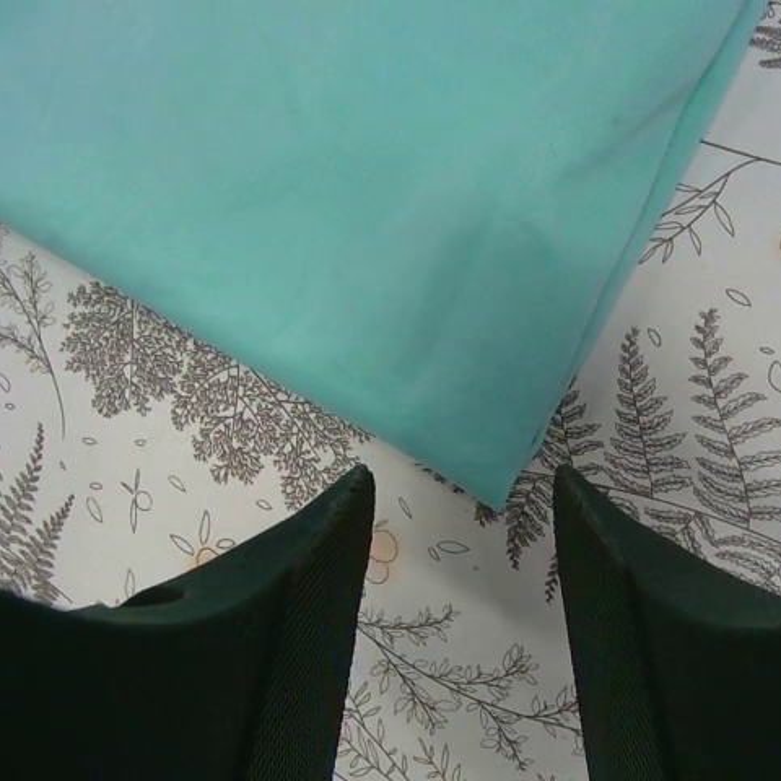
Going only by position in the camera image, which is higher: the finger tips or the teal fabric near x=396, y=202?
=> The teal fabric near x=396, y=202
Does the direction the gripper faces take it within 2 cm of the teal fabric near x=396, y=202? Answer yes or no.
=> No
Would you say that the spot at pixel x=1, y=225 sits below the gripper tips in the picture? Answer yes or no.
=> No
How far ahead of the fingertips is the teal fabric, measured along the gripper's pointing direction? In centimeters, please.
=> 6.9 cm
